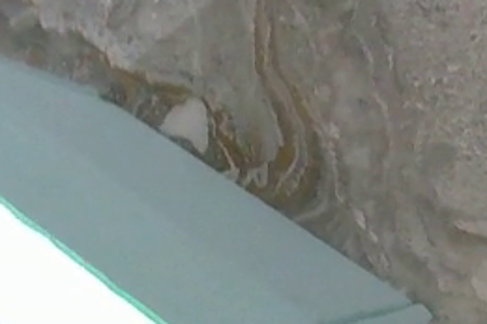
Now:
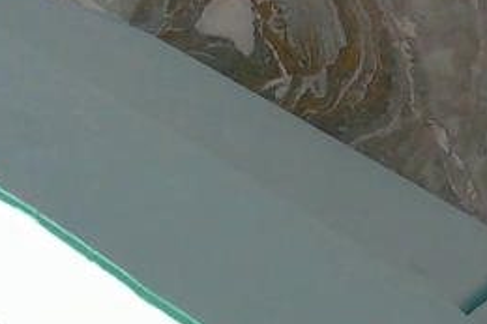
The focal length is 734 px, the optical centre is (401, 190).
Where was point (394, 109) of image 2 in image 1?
[322, 195]
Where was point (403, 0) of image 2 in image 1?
[329, 110]
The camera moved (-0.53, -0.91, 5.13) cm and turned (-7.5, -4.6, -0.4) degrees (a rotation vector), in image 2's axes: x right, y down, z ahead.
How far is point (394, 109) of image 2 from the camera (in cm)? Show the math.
In image 1: (322, 195)
Lens distortion: small
Corrected for the turn = (322, 195) rotated by (7.5, 4.6, 0.4) degrees = (381, 98)
Parallax in x = 381 - 394 = -13 px
Pixels from centre = 381 - 401 = -20 px
Depth = (focal length * move right - pixels from centre * move ahead) / parallax = (734 * (-0.53) - (-20) * 5.13) / (-13) = (-389.02 - (-102.6)) / (-13) = -286.42 / (-13) = 22.0 cm
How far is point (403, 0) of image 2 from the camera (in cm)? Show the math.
In image 1: (329, 110)
Lens distortion: small
Corrected for the turn = (329, 110) rotated by (7.5, 4.6, 0.4) degrees = (388, 11)
Parallax in x = 388 - 403 = -15 px
Pixels from centre = 388 - 401 = -13 px
Depth = (focal length * move right - pixels from centre * move ahead) / parallax = (734 * (-0.53) - (-13) * 5.13) / (-15) = (-389.02 - (-66.69)) / (-15) = -322.33 / (-15) = 21.5 cm
